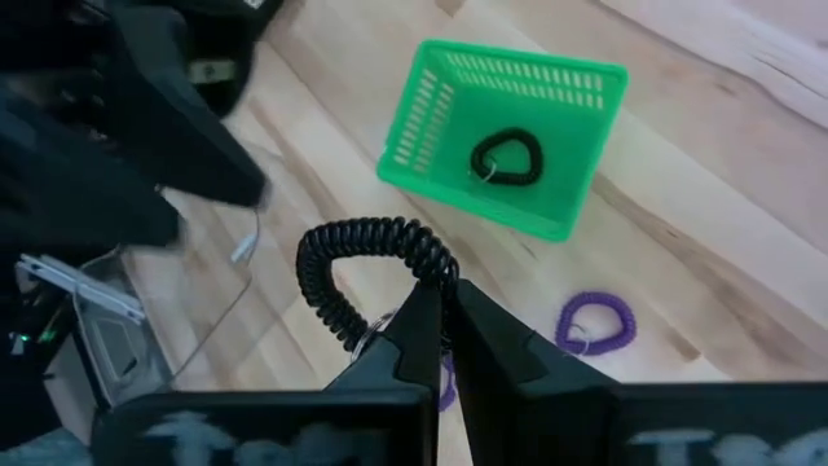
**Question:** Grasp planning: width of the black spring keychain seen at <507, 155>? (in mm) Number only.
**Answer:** 54

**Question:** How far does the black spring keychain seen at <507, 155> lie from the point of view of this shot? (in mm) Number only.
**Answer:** 335

